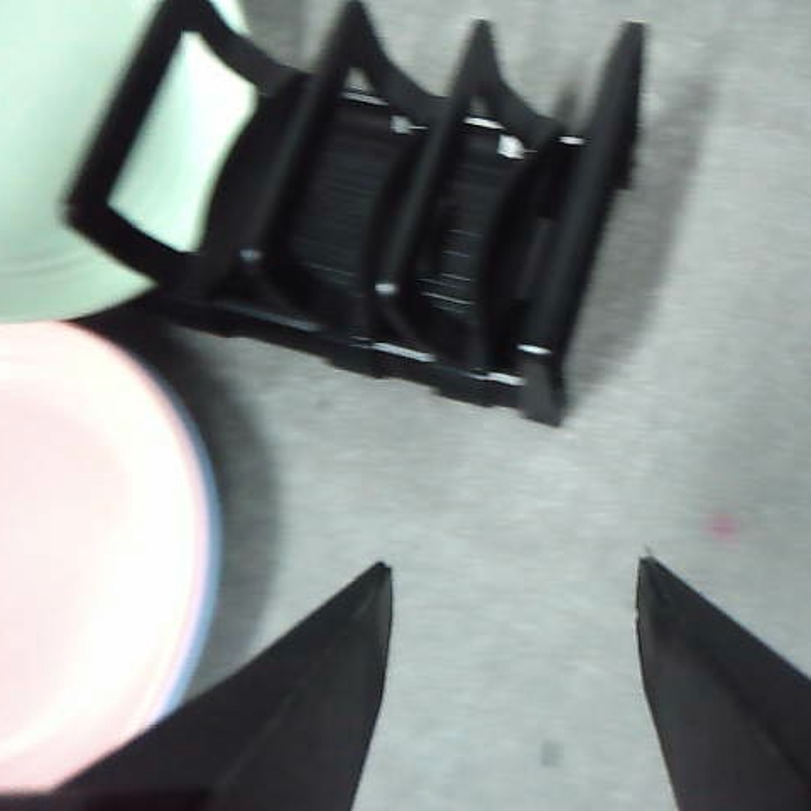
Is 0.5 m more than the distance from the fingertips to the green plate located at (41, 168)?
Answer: Yes
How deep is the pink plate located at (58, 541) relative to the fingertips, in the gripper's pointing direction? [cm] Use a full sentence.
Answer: The approach-axis offset between the TCP and the pink plate located at (58, 541) is 15.3 cm.
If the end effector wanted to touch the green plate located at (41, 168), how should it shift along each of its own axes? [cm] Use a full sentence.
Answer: Using the gripper's own axes, the move from the fingertips to the green plate located at (41, 168) is 18.6 cm left, 4.9 cm up and 21.2 cm forward.
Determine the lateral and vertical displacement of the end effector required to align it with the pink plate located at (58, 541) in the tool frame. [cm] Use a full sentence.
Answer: To center the pink plate located at (58, 541) on the tool axis, the gripper moves 17.5 cm left and 8.5 cm down.
